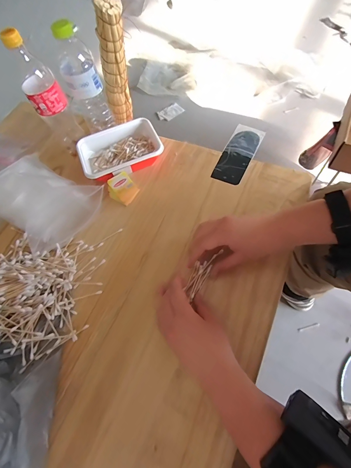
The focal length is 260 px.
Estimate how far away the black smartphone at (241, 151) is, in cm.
55.6
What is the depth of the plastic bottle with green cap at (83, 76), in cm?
50.5
